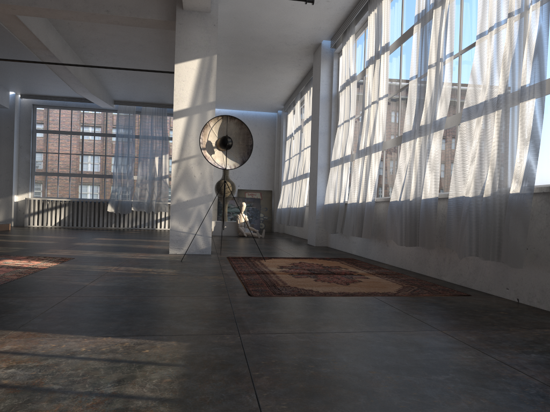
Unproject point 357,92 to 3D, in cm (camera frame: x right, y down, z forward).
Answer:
(106, -210, 803)

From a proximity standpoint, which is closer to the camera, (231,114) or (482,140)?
(482,140)

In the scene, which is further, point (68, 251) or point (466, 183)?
point (68, 251)

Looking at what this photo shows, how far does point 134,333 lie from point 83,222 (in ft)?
44.1

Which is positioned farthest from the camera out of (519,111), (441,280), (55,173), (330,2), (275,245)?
(55,173)

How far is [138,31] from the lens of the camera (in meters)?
8.94

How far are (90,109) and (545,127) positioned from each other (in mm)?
14274

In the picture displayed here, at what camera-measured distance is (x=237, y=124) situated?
6439 millimetres

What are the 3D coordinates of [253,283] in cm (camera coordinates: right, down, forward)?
(-36, 58, 413)

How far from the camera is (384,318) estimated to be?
9.51 ft

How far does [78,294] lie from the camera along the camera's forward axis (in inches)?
133

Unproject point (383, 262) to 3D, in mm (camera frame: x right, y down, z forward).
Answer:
(1181, 617, 6342)

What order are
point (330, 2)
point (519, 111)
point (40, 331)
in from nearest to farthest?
point (40, 331)
point (519, 111)
point (330, 2)

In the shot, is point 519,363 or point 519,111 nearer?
point 519,363

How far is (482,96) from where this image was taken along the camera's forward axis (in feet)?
13.2

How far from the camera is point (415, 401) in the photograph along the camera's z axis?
5.28 feet

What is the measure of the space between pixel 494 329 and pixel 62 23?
904 cm

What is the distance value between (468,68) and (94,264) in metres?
4.40

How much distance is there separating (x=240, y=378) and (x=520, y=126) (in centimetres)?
281

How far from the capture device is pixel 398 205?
210 inches

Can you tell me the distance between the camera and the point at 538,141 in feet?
10.8

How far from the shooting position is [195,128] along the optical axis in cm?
679

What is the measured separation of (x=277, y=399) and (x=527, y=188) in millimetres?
2528
